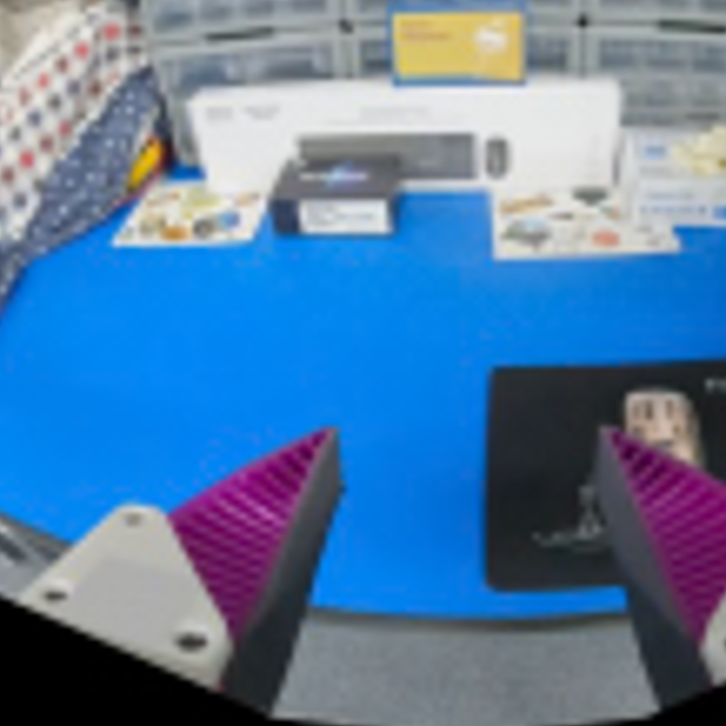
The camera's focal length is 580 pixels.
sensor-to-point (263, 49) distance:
667 millimetres
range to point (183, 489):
470 millimetres
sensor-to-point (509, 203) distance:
670 millimetres
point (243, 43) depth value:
664 millimetres
